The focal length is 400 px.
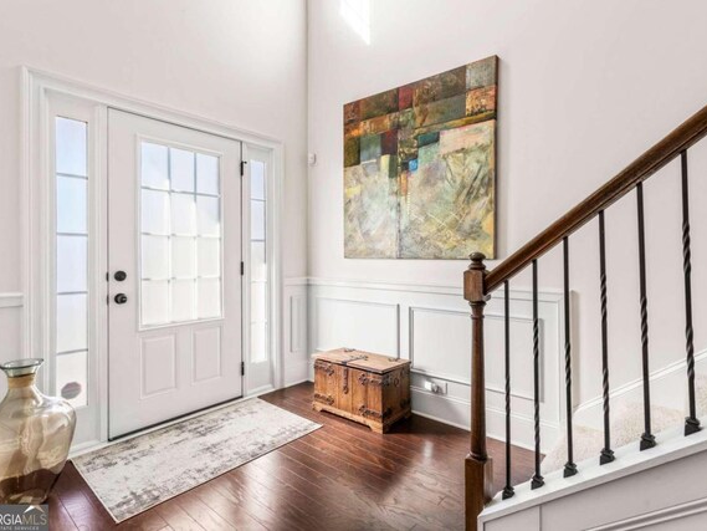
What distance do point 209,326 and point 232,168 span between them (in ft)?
4.12

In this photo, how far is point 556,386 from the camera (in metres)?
2.36

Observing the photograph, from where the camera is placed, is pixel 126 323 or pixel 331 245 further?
pixel 331 245

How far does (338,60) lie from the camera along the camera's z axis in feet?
11.4

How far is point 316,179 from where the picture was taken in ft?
12.2

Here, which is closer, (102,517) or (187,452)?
(102,517)

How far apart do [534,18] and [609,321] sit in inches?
73.2

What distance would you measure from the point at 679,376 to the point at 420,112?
2224 millimetres

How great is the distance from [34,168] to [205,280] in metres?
1.23

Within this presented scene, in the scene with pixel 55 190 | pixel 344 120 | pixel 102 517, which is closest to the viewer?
pixel 102 517

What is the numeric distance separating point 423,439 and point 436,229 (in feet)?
4.61

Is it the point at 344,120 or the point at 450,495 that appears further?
the point at 344,120

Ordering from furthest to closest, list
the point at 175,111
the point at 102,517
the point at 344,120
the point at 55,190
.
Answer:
the point at 344,120
the point at 175,111
the point at 55,190
the point at 102,517

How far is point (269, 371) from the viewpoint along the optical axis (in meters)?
3.55

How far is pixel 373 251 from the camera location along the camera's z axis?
3219 mm

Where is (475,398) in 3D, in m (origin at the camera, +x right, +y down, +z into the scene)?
(0.49, 0.54, 1.61)

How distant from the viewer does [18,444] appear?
6.02 ft

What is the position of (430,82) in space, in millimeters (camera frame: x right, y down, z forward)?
(550, -1297, 2845)

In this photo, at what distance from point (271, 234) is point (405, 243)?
1222 millimetres

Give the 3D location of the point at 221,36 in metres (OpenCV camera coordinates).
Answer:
(-1.01, -1.77, 3.15)

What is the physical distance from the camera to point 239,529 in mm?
1781

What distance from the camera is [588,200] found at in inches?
49.5

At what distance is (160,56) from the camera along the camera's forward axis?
9.25ft
